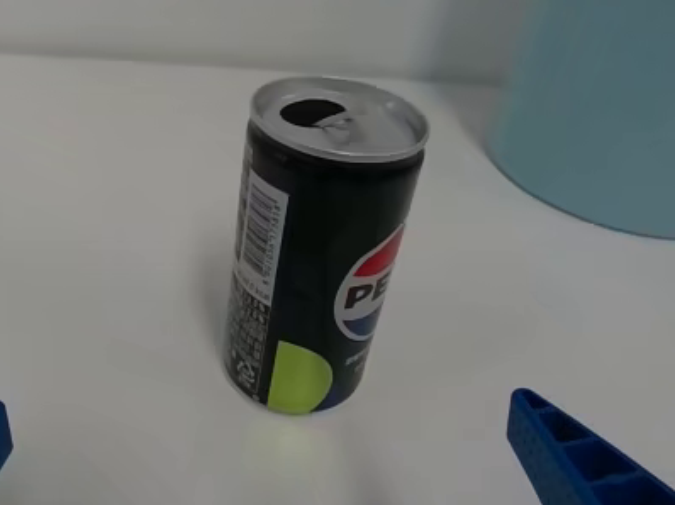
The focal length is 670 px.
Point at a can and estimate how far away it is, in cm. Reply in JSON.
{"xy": [326, 192], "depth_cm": 18.0}
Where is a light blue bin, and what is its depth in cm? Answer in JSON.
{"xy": [589, 105], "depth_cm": 33.4}
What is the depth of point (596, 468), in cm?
12.1
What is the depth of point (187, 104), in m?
0.434
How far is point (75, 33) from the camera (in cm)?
47.0
